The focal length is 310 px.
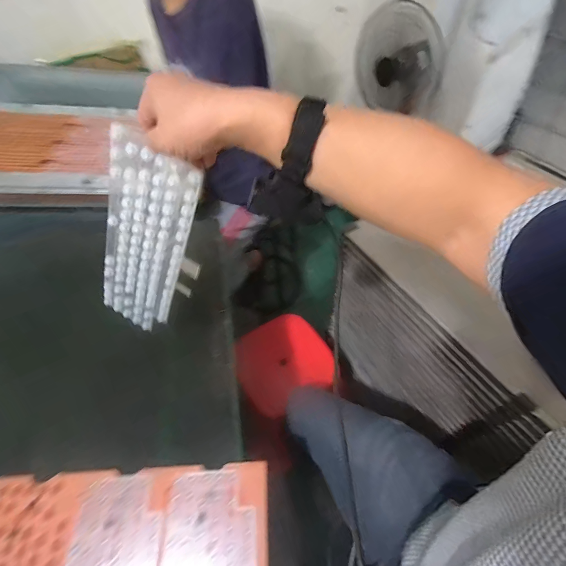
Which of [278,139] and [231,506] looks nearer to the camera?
[278,139]

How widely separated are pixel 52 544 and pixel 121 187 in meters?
0.46

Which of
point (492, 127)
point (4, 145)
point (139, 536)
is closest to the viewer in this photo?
point (139, 536)

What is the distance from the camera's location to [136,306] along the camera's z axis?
18.69 inches

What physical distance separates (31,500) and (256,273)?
984 mm

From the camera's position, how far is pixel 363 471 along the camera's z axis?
0.50 meters

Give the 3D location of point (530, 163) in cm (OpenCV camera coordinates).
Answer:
(68.9, -33.3, 85.4)

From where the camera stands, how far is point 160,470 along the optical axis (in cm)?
44.5

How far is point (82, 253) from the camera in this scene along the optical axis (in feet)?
2.97

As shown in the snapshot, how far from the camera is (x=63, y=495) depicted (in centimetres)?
42.9

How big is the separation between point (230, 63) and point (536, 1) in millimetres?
1020

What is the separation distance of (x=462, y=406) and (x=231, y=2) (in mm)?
987

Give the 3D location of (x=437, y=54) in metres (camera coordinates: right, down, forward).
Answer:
(0.541, -0.800, 1.072)

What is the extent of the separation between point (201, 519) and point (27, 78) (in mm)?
1546

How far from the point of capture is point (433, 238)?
258 mm

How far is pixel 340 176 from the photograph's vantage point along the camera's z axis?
251mm

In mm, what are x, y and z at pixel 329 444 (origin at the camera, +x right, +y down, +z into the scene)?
(86, 295, 562)

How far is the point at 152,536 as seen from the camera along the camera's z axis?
392mm

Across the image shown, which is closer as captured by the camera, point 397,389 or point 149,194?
point 149,194

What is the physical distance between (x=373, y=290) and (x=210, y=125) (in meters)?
0.58

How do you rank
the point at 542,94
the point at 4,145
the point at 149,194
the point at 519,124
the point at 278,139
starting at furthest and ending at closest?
the point at 4,145 > the point at 519,124 > the point at 542,94 > the point at 149,194 > the point at 278,139

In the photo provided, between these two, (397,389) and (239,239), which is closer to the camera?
(397,389)

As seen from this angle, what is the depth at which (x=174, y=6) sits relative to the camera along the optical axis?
2.336ft
